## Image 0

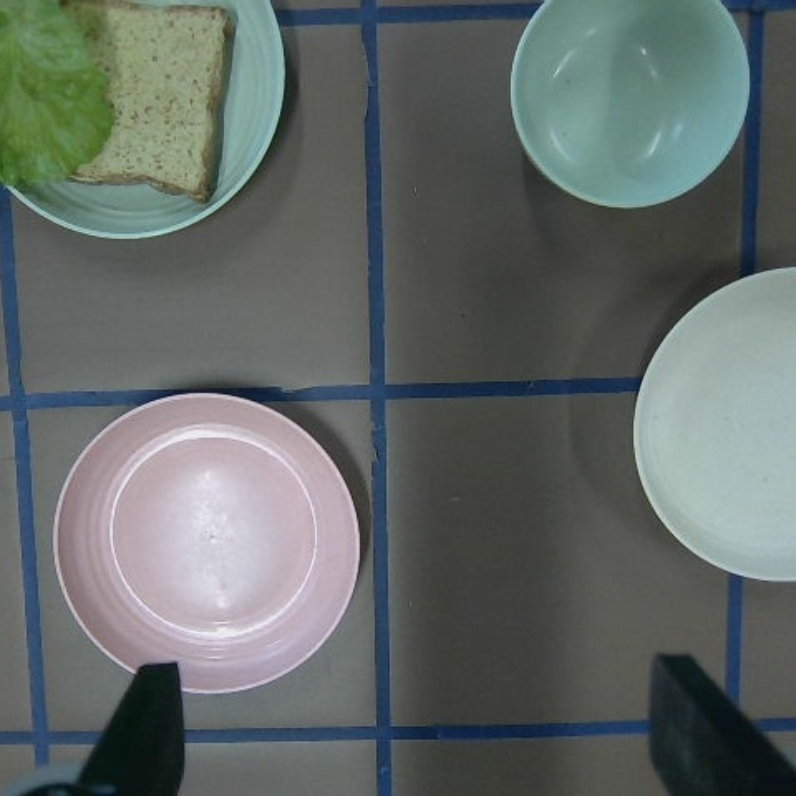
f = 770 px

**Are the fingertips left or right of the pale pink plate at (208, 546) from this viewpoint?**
right

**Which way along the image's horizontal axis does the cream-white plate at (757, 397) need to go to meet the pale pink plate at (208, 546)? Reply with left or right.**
left

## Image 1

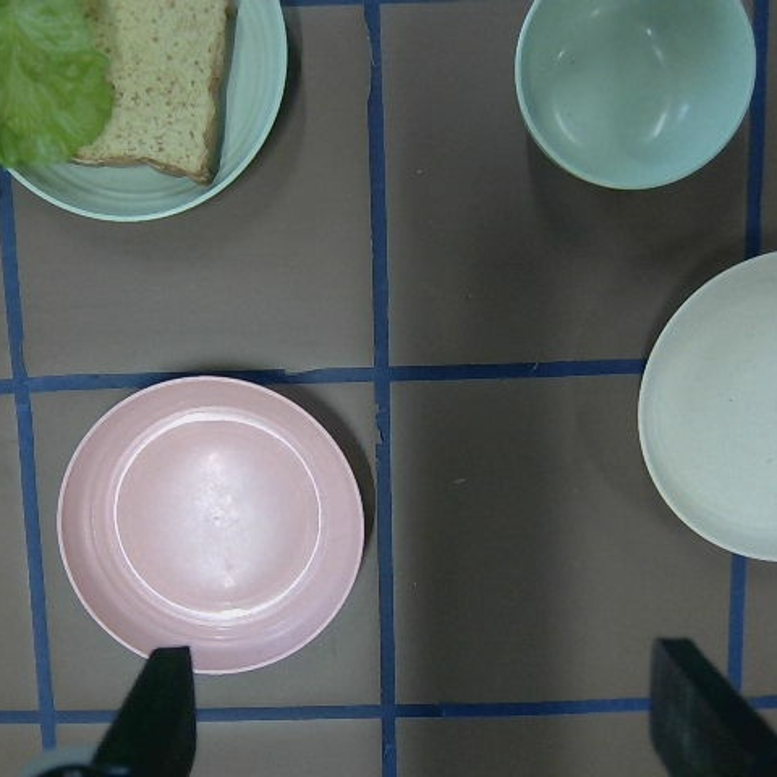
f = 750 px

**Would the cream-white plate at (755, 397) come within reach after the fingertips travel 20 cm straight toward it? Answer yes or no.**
no

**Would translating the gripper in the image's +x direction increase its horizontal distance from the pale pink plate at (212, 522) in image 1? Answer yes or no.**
yes

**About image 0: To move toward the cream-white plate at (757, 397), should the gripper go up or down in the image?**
up

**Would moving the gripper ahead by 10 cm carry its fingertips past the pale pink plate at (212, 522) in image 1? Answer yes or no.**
no

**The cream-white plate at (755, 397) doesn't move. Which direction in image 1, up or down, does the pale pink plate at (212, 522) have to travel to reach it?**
up

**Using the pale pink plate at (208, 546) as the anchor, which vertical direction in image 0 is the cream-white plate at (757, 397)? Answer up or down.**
up

